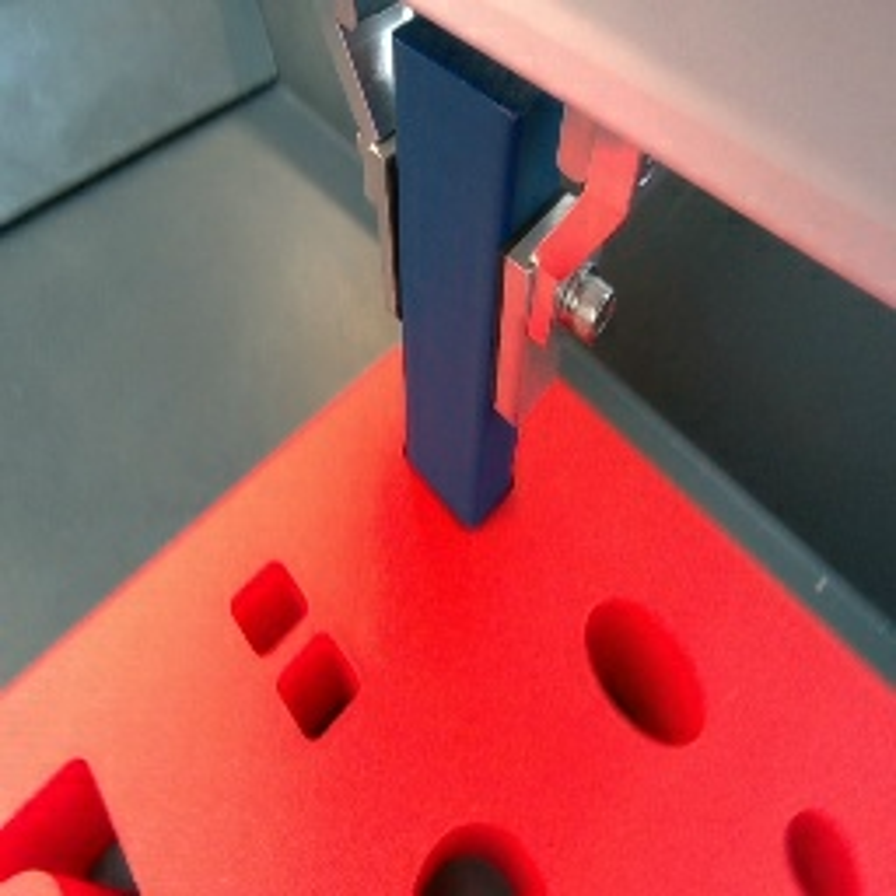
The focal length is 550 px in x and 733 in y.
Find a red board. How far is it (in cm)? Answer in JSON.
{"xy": [327, 684], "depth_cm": 17.5}
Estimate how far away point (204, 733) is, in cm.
14.6
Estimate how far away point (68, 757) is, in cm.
14.3
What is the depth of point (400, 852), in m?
0.135
